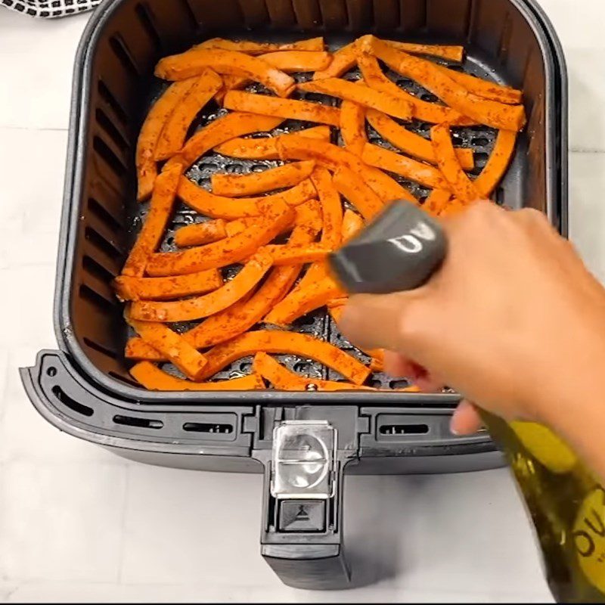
Tell me how wide the metal latch seen at x=303, y=460 is.
[A] 20 millimeters
[B] 59 millimeters
[C] 34 millimeters
[C] 34 millimeters
What size is the orange sweet potato stick seen at x=245, y=305 along its longest edge?
[A] 58 millimeters
[B] 117 millimeters
[C] 41 millimeters
[D] 83 millimeters
[B] 117 millimeters
Can I get the width of the orange sweet potato stick seen at x=245, y=305?
[A] 14 millimeters
[B] 51 millimeters
[C] 27 millimeters
[D] 96 millimeters
[A] 14 millimeters
How far is the orange sweet potato stick seen at x=245, y=305 from where the picture was taken?
[A] 673 millimeters
[B] 437 millimeters
[A] 673 millimeters
